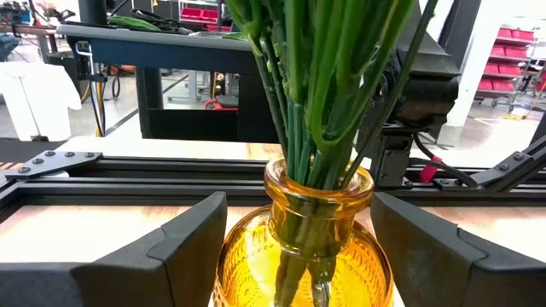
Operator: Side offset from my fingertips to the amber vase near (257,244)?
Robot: left: 16 millimeters
